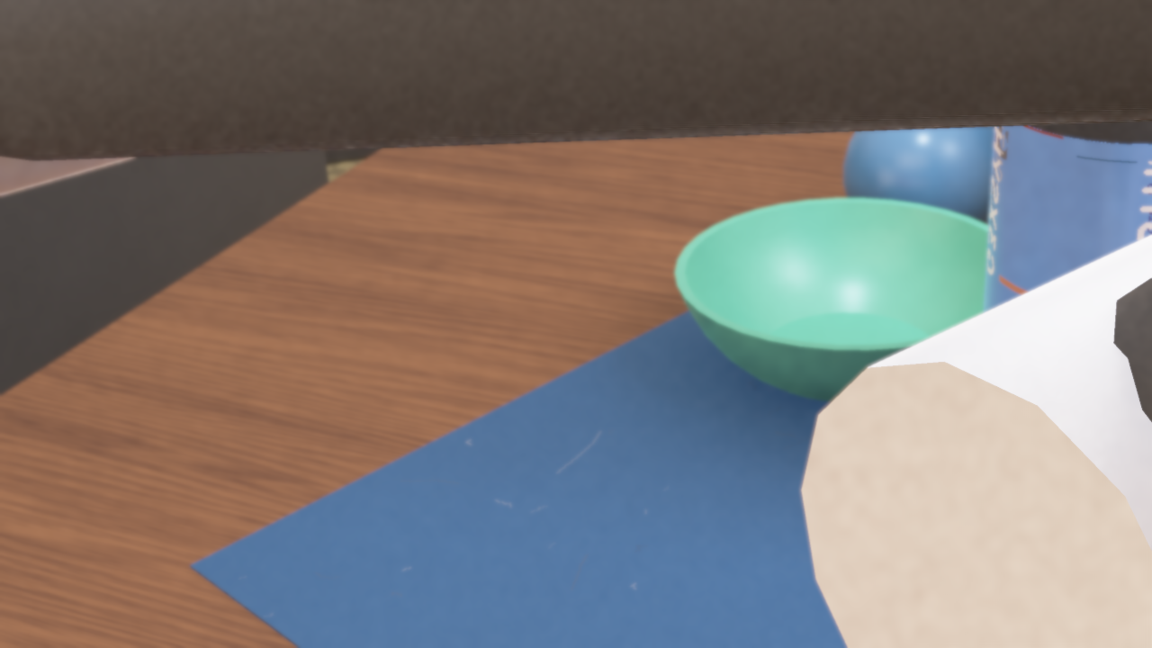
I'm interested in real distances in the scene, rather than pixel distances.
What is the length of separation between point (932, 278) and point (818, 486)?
0.32m

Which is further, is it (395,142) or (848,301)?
(848,301)

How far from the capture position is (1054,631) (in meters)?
0.20

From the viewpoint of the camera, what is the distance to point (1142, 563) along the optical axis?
0.596ft

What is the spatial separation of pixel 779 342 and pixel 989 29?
0.999 feet

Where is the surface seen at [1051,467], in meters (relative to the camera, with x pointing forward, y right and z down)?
(0.188, 0.055, 0.017)

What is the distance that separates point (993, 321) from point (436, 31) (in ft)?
0.27

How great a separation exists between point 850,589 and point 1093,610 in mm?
43

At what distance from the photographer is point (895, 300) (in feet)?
1.76

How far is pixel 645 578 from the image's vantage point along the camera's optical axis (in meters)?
0.42

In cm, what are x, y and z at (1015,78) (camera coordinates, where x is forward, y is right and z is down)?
(16.3, 4.4, -2.4)

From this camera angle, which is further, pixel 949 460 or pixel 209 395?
pixel 209 395

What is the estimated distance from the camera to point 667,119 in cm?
19.9

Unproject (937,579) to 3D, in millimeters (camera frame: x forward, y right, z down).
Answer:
(211, 47, 33)

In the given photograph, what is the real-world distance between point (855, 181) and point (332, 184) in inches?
9.00

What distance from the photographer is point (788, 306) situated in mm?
539

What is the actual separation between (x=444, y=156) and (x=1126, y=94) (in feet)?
1.83

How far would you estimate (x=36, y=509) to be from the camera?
0.47 m

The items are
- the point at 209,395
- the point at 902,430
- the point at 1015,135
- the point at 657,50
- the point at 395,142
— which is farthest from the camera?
the point at 209,395

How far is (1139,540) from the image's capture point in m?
0.18

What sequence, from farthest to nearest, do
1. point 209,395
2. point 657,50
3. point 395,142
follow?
1. point 209,395
2. point 395,142
3. point 657,50

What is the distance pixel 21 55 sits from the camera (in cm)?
27.5

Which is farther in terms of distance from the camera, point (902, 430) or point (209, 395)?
point (209, 395)
